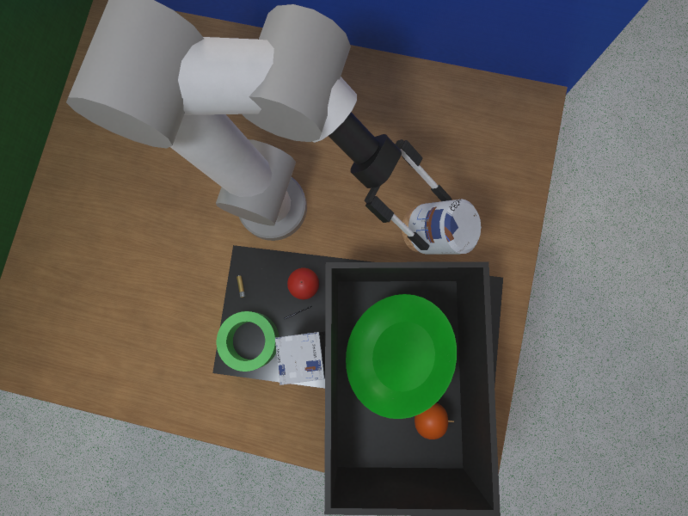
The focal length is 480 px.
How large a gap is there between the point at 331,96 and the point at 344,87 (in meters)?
0.026

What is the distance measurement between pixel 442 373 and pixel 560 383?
1.154 metres

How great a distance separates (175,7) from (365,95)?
0.475m

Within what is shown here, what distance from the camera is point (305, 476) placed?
1.697 meters

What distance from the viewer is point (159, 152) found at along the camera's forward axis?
1.045 m

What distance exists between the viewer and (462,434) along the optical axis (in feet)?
3.050

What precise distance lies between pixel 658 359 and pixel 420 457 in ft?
4.096

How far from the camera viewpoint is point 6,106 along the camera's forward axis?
0.934 meters

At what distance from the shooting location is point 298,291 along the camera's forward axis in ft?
3.069

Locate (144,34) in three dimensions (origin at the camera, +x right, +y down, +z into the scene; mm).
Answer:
(-196, -219, 472)

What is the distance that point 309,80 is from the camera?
541 millimetres

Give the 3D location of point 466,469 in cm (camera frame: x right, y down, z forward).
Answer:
(22.8, 39.2, 89.3)

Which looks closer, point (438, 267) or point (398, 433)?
point (438, 267)

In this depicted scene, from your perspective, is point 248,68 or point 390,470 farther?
point 390,470

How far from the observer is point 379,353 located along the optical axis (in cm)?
85.7

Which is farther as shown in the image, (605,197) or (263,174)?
(605,197)

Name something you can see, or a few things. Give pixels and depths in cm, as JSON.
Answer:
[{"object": "jar", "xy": [444, 226], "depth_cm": 68.5}, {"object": "plate", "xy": [401, 356], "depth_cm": 83.3}, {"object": "box", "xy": [301, 358], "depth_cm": 76.9}]

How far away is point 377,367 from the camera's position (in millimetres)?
850
